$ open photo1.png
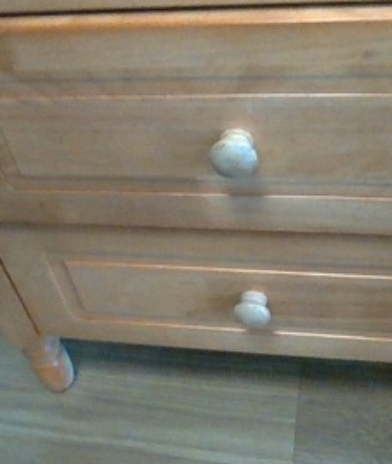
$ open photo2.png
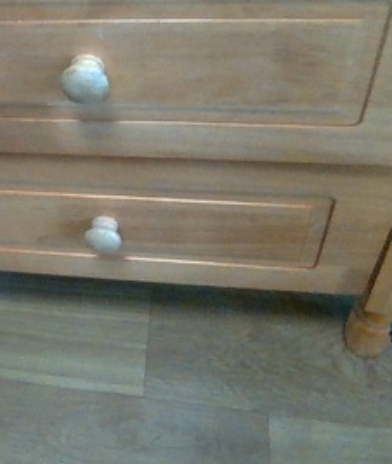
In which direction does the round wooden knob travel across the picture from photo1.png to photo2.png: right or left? left
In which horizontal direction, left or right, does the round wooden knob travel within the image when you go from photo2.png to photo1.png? right
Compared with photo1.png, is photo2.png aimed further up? no
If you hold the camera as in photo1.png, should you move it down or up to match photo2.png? down
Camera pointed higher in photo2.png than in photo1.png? no
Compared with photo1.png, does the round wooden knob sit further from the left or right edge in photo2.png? right
